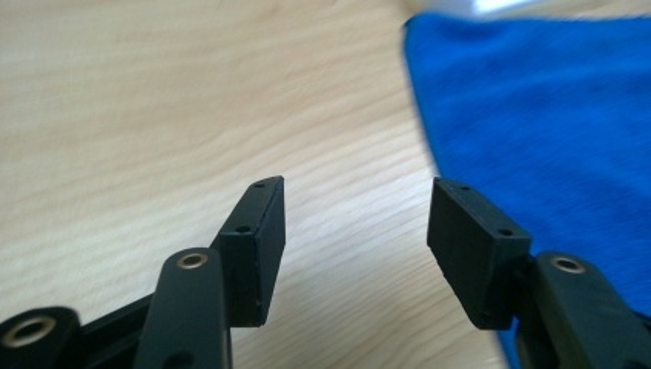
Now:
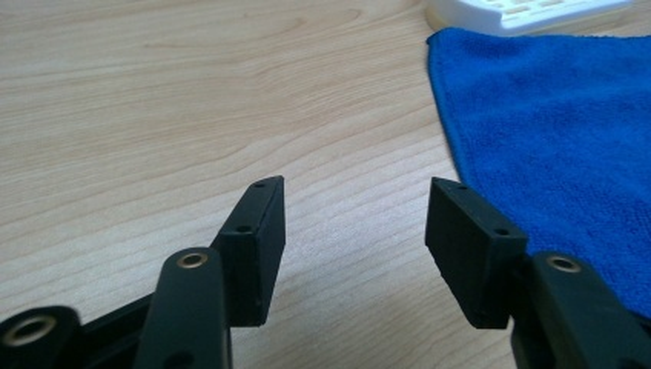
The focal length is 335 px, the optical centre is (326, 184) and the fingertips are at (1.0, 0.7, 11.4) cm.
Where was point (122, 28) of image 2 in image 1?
[93, 17]
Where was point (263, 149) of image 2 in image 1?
[236, 137]
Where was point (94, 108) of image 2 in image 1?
[65, 99]
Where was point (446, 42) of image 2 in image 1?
[422, 26]
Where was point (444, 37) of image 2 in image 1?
[419, 23]
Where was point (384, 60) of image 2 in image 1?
[360, 46]
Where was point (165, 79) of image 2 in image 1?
[137, 69]
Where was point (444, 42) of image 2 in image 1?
[419, 26]
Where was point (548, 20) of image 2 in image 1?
[525, 2]
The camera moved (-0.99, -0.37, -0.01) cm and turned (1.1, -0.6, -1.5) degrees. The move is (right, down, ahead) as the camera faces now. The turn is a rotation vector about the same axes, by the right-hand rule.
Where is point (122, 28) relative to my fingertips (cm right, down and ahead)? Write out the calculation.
Match in image 1: (93, 17)
Lens distortion: small
With the camera's turn undone = (93, 17) rotated by (-1.1, 0.6, 1.5) degrees = (105, 20)
Disparity in x = 105 − 122 = -17 px
Pixels from centre = 105 − 326 = -221 px
Depth = (focal length × move right − pixels from centre × move ahead) / disparity = (335 × (-0.99) − (-221) × (-0.01)) / (-17) = (-331.65 − 2.21) / (-17) = -333.86 / (-17) = 19.6 cm
Right of the camera ≈ -12.1 cm
Down from the camera ≈ -9.3 cm
Offset = (right, down, depth) − fingertips = (-12.1, -9.3, 19.6) − (1.0, 0.7, 11.4) = (-13.1, -10.0, 8.2) cm
Would the fingertips close on that exact spot? no
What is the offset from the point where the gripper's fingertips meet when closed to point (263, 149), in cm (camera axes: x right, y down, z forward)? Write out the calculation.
Match in image 1: (236, 137)
Lens distortion: small
With the camera's turn undone = (236, 137) rotated by (-1.1, 0.6, 1.5) degrees = (241, 141)
Disparity in x = 241 − 263 = -22 px
Pixels from centre = 241 − 326 = -85 px
Depth = (focal length × move right − pixels from centre × move ahead) / disparity = (335 × (-0.99) − (-85) × (-0.01)) / (-22) = (-331.65 − 0.85) / (-22) = -332.5 / (-22) = 15.1 cm
Right of the camera = (x − centre x) × depth / focal length = (263 − 326) × 15.1 / 335 = -2.8 cm
Down from the camera = (y − centre y) × depth / focal length = (149 − 184) × 15.1 / 335 = -1.6 cm
Offset = (right, down, depth) − fingertips = (-2.8, -1.6, 15.1) − (1.0, 0.7, 11.4) = (-3.8, -2.3, 3.7) cm
Would the fingertips close on that exact spot? no
